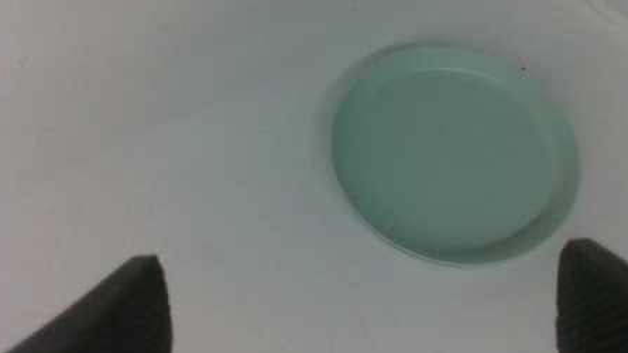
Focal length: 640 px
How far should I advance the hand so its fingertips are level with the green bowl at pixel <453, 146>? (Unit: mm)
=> About 355 millimetres
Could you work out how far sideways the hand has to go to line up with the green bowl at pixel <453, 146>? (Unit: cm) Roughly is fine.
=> Right by 8 centimetres
